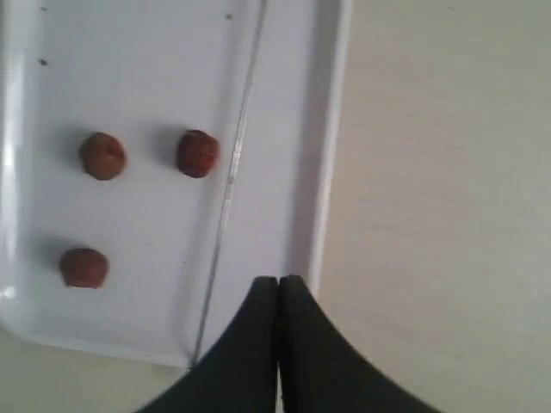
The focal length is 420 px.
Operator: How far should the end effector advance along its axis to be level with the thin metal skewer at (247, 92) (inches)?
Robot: 6.0
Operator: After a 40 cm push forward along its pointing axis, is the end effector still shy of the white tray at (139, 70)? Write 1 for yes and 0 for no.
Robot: 0
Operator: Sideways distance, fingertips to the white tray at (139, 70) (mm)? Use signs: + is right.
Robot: -79
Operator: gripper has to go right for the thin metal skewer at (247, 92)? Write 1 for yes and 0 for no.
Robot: 0
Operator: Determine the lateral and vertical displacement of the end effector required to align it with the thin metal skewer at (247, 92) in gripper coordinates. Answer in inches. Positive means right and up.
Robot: (-0.6, 1.6)
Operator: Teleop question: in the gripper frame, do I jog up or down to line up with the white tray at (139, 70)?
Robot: up
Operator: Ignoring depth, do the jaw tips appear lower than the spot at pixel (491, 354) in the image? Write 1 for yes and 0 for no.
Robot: 0
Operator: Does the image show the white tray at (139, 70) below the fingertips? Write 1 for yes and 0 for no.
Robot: 0
